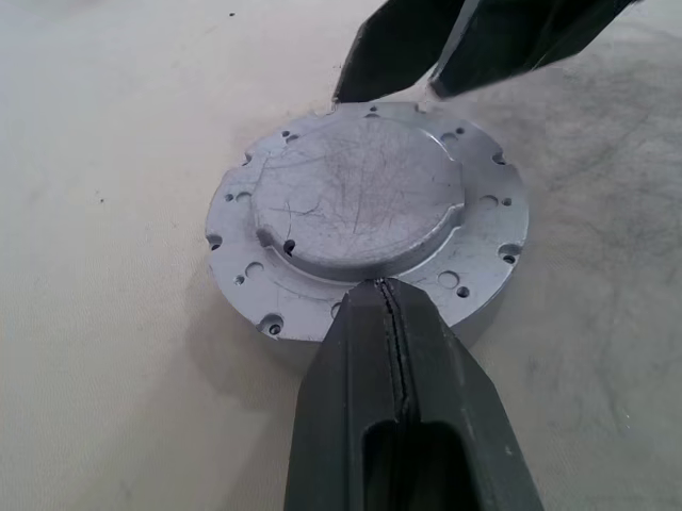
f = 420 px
the round grey metal lid at (x=362, y=213) depth	116 mm
pixel (x=192, y=270) depth	163 mm
range the round grey metal lid at (x=362, y=213) to pixel (x=664, y=112)	160 mm
Euclidean distance pixel (x=600, y=404) to pixel (x=98, y=297)	177 mm
est. distance pixel (x=579, y=101) to pixel (x=416, y=164)	119 mm
